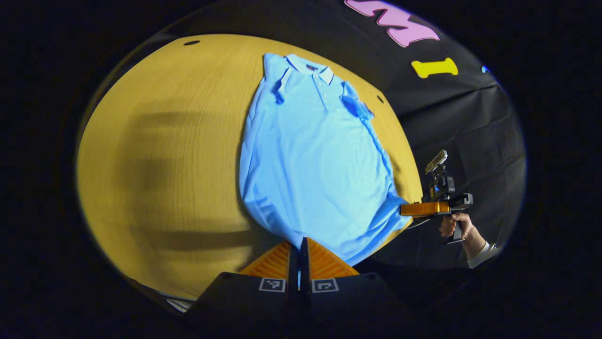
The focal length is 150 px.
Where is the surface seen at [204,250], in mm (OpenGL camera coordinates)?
(-99, -91, -112)

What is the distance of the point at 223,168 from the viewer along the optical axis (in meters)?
0.15

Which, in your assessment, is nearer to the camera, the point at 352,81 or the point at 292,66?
the point at 292,66

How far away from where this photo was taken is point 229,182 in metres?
0.15

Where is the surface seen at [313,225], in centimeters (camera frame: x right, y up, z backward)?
(1.7, -8.1, -18.8)

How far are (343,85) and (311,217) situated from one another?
0.43 meters

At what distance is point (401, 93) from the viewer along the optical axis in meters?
0.62

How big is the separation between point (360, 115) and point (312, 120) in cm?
16.2

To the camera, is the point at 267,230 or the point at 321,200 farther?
the point at 321,200

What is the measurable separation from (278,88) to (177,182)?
226 mm

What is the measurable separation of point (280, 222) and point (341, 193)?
12.4cm

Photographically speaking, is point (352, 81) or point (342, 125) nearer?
point (342, 125)

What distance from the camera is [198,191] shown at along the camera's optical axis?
130 mm

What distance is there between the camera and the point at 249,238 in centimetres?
14.2

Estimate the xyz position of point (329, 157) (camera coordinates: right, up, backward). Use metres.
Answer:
(0.047, 0.027, -0.240)

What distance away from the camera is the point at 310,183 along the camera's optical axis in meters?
0.20

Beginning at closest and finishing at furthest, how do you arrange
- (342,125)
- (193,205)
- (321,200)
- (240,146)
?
(193,205) → (240,146) → (321,200) → (342,125)

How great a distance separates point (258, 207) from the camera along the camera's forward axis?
0.15 m

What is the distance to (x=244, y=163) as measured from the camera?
0.531 feet

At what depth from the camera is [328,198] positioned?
0.21 meters

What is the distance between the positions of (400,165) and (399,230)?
0.800ft

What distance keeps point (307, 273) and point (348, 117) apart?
0.34 m

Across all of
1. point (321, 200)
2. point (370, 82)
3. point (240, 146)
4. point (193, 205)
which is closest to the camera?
point (193, 205)
